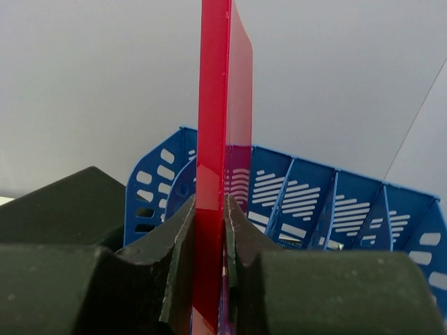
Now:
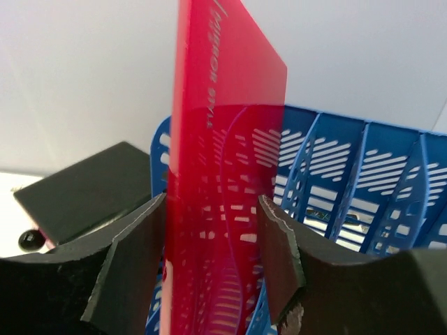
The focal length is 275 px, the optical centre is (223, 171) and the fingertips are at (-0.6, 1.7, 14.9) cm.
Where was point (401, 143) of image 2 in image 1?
[365, 191]
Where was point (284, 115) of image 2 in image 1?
[255, 156]
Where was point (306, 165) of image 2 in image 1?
[279, 204]
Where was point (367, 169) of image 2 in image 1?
[335, 211]
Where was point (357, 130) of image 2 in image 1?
[327, 177]
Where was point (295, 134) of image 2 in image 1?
[269, 175]
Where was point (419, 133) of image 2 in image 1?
[382, 184]
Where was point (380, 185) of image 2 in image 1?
[346, 227]
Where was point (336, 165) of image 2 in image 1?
[306, 206]
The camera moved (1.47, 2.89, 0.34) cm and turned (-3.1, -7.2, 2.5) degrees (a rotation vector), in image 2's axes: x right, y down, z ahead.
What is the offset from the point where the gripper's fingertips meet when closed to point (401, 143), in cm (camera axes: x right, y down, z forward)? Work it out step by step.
Same point in image 1: (365, 191)
Lens distortion: small
Without the rotation = (365, 191) rotated by (3.1, 7.2, -2.5) degrees = (412, 170)
Shift in y = 170 - 143 = 27 px
Pixels from centre = 170 - 171 = -1 px
Depth = (focal length × move down - pixels from centre × move ahead) / shift = (275 × 2.89 - (-1) × 0.34) / 27 = (794.75 - (-0.34)) / 27 = 795.09 / 27 = 29.4 cm
Right of the camera ≈ 19.3 cm
Down from the camera ≈ -3.1 cm
From the fingertips = (right, down, depth) - fingertips = (19.3, -3.1, 29.4) - (-0.6, 1.7, 14.9) = (19.9, -4.8, 14.5) cm
Between the fingers? no
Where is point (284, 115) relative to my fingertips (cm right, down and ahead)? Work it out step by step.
Same point in image 1: (255, 156)
Lens distortion: small
Without the rotation = (255, 156) rotated by (3.1, 7.2, -2.5) degrees = (290, 138)
Shift in y = 138 - 115 = 23 px
Pixels from centre = 138 - 171 = -33 px
Depth = (focal length × move down - pixels from centre × move ahead) / shift = (275 × 2.89 - (-33) × 0.34) / 23 = (794.75 - (-11.22)) / 23 = 805.97 / 23 = 35.0 cm
Right of the camera = (x - centre x) × depth / focal length = (284 - 223) × 35.0 / 275 = 7.8 cm
Down from the camera = (y - centre y) × depth / focal length = (115 - 171) × 35.0 / 275 = -7.1 cm
From the fingertips = (right, down, depth) - fingertips = (7.8, -7.1, 35.0) - (-0.6, 1.7, 14.9) = (8.4, -8.8, 20.1) cm
Between the fingers? no
